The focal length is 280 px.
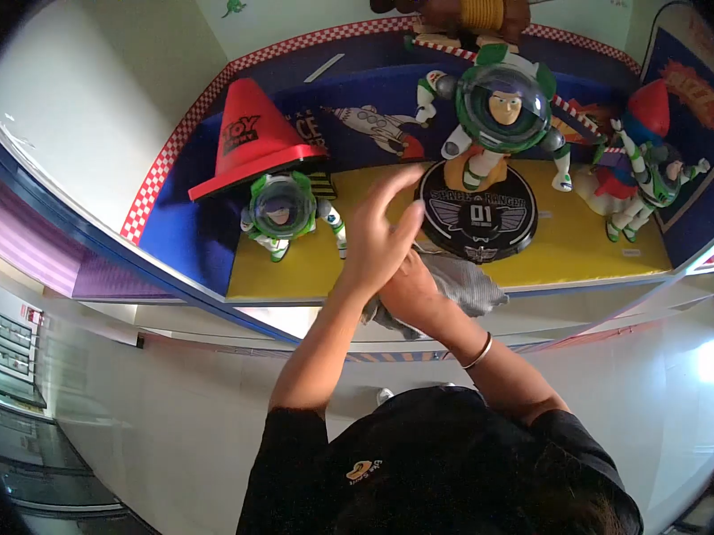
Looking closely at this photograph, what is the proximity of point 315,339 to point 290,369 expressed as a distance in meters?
0.063

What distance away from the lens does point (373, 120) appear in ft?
1.290

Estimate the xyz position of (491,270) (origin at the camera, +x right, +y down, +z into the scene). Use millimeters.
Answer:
(191, 4, 361)

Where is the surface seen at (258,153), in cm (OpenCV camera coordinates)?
(-10.5, -12.0, 26.1)

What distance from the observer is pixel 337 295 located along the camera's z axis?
29.1 centimetres

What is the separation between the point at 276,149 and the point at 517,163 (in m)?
0.395

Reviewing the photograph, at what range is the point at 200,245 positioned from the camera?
0.416 m

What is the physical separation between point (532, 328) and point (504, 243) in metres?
0.590

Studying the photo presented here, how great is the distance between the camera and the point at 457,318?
32.3cm

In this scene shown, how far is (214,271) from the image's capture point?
445mm

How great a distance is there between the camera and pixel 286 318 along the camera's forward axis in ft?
2.180

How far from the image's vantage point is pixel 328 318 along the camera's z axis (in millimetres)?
300

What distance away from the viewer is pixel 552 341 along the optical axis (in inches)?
35.21

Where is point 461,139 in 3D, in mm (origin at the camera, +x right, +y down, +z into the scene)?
(117, -146, 273)

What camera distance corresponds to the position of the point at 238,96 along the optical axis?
27.4 centimetres

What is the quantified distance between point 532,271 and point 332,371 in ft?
1.027
